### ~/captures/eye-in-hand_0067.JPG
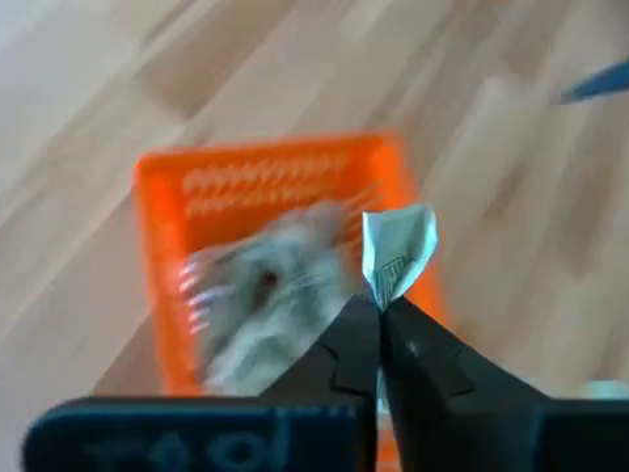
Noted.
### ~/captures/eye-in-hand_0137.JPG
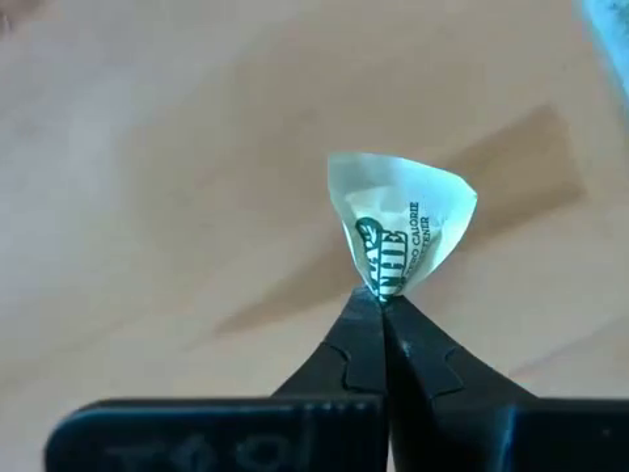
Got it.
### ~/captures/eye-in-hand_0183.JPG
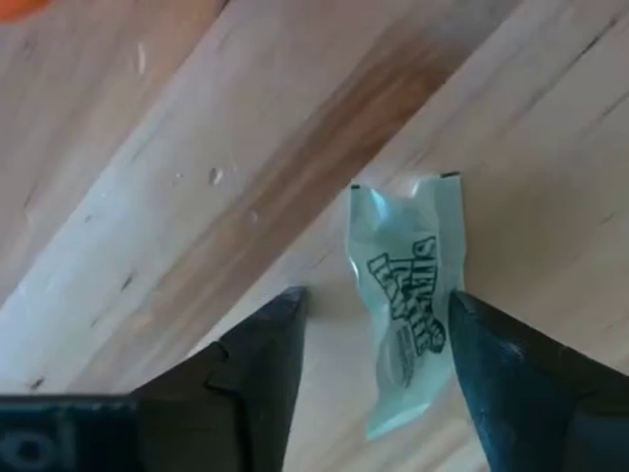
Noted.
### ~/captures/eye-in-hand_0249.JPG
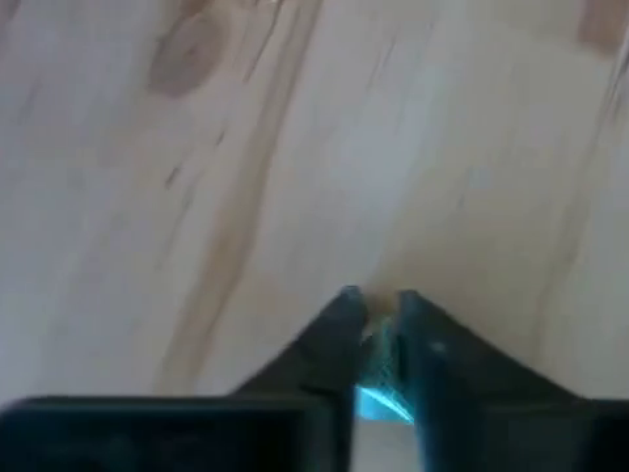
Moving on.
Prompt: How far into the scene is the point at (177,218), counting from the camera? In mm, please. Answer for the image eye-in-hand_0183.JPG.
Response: Roughly 96 mm

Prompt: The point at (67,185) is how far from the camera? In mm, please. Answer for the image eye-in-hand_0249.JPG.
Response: Roughly 110 mm

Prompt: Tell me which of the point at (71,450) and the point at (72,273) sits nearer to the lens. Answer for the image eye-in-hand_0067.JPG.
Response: The point at (71,450)

